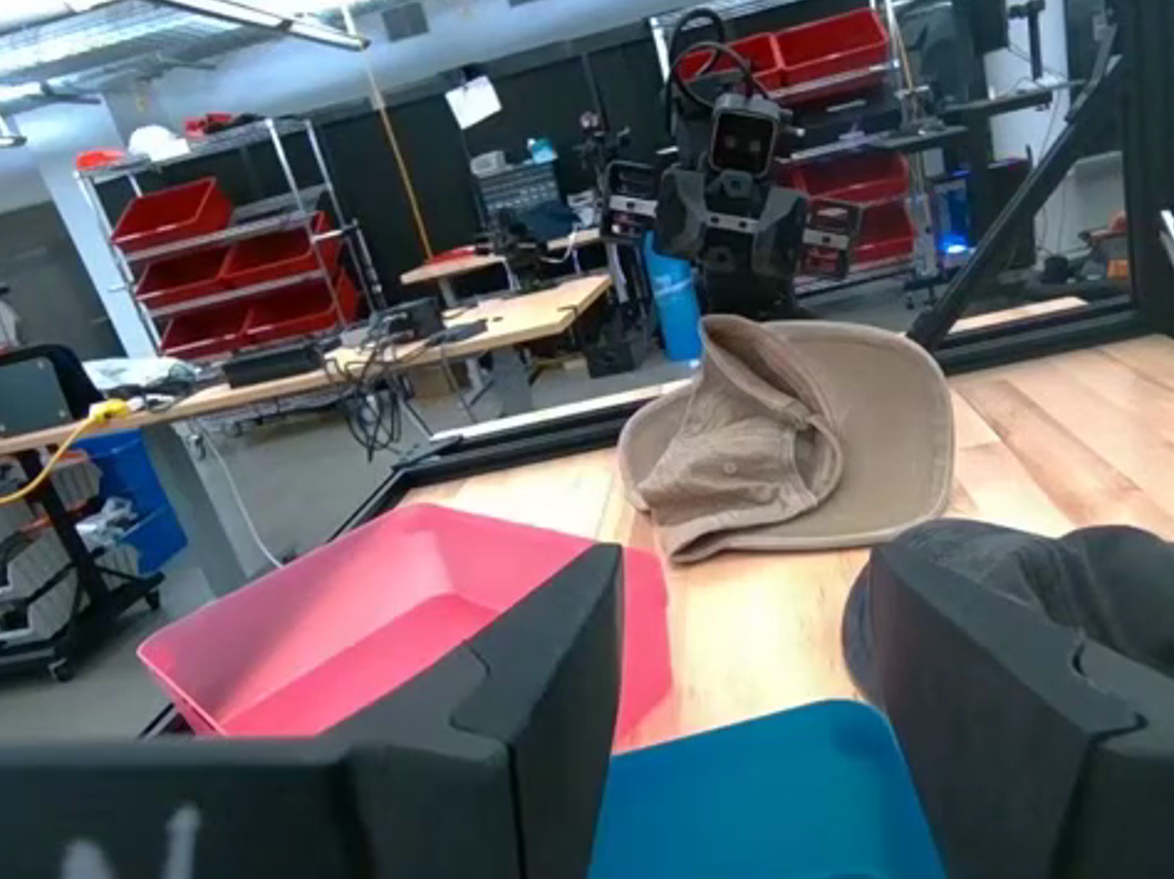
[request] Suppose you trimmed away the right half of the picture. Would most of the tan hat remain?
[reply] No
[request] Is the tan hat lost if only the right half of the frame is kept?
[reply] No
[request] Pushing it toward the image centre, which direction does the stitched brim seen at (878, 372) go: left or right?
[reply] Left
